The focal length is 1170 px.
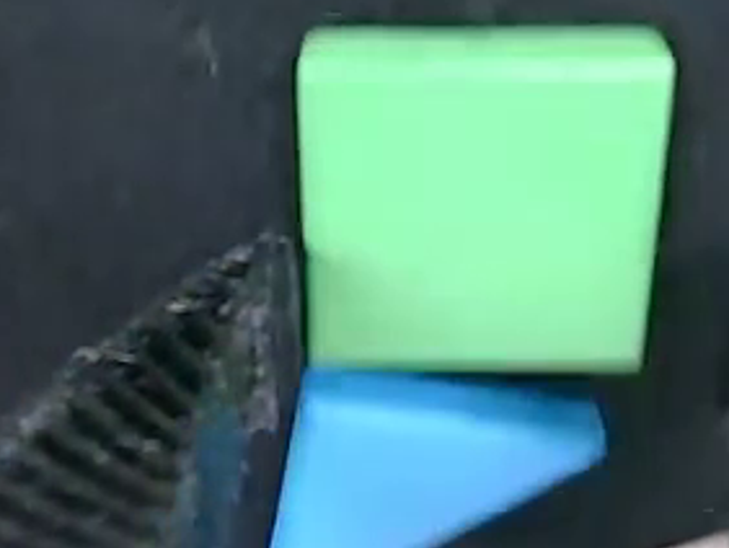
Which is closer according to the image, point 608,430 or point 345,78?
point 345,78

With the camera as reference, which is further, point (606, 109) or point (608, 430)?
point (608, 430)

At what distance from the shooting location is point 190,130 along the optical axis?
0.133 meters

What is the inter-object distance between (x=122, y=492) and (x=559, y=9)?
6.8cm

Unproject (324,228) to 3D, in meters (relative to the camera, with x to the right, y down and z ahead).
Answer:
(-0.004, -0.005, 0.127)

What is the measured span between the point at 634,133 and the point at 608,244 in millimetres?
13

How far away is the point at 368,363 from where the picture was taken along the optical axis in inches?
5.39

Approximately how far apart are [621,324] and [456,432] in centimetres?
2.3

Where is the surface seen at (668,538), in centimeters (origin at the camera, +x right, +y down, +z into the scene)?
(4.1, 3.6, 16.6)

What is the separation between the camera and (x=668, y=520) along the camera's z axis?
0.539 ft

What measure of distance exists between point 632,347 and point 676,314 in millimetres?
15

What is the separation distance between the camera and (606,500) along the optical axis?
0.162m

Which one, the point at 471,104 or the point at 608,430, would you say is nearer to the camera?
the point at 471,104

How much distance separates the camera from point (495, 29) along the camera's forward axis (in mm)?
125

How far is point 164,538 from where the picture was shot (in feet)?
0.310

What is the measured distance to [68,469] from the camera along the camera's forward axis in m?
0.098

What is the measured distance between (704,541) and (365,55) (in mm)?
88

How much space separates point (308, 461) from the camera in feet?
0.466

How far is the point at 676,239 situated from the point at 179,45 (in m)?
0.063

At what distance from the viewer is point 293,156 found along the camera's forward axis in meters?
0.135

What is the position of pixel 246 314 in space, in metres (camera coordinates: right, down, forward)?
(-0.012, 0.004, 0.119)
